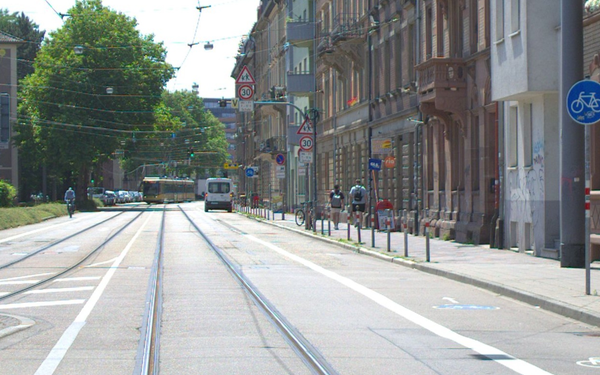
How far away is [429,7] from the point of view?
54.1 m

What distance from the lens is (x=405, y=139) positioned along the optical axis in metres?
58.5

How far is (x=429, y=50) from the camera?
55.1 metres

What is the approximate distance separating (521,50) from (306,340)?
20.2m

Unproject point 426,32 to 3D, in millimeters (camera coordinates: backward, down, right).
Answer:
(-55288, -5043, 4160)

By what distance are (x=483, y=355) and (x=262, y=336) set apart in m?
2.78

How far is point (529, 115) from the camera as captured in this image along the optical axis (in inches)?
1542

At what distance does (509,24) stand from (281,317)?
63.3ft

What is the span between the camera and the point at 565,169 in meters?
35.5

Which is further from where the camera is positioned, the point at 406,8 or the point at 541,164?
the point at 406,8

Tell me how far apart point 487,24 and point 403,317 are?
2513cm

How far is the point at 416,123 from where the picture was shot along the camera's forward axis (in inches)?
2245

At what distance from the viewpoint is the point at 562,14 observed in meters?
34.3

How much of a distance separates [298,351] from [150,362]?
1565 mm

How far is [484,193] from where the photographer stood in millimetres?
44607

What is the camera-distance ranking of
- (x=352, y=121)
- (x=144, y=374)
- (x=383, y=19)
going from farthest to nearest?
(x=352, y=121), (x=383, y=19), (x=144, y=374)

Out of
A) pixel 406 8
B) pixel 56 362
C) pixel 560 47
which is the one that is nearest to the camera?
pixel 56 362

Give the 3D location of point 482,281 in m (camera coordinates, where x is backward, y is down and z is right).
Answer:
(-27.79, 1.55, 3.03)

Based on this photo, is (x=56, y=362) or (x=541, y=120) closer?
(x=56, y=362)

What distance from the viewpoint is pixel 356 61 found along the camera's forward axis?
2920 inches

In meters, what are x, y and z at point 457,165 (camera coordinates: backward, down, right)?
(-49.58, -0.64, 4.64)

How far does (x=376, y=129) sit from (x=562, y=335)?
49723 mm

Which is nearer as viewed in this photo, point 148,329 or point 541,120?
point 148,329
